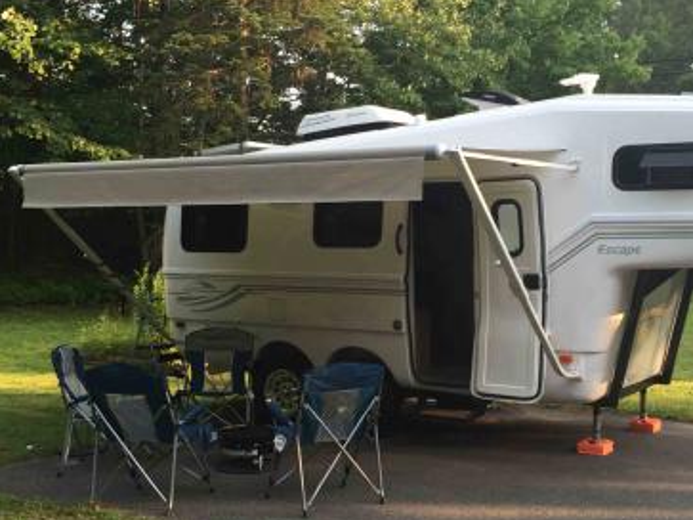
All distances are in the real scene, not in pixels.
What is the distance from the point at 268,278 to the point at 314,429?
2.72 m

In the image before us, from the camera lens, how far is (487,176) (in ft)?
22.9

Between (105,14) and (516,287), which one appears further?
(105,14)

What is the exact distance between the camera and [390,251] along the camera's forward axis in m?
7.78

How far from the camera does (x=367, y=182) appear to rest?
18.7 ft

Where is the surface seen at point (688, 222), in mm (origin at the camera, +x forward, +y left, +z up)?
(6305, -2250, 246)

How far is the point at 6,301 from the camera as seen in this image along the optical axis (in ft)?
70.0

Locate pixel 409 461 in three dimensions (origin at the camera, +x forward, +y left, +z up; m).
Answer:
(7.28, -0.47, -1.51)

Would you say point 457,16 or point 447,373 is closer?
point 447,373

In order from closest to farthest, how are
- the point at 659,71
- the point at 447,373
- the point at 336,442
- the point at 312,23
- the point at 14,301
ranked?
the point at 336,442 → the point at 447,373 → the point at 312,23 → the point at 14,301 → the point at 659,71

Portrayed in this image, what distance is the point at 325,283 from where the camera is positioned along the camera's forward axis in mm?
8164

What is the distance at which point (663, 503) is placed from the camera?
603 centimetres

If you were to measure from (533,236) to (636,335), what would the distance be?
3.63 feet

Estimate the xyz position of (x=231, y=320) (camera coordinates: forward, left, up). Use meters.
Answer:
(8.88, 1.02, -0.54)

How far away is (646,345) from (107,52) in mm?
13296

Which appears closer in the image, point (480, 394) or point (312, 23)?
point (480, 394)

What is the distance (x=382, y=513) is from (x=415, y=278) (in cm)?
249

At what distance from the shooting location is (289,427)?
19.9 ft

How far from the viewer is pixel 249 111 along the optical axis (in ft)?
61.2

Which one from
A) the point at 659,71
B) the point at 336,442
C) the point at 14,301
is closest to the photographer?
the point at 336,442

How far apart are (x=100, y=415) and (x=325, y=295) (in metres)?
2.60

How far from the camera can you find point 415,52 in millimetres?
19447

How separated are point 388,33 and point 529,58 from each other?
5229 millimetres
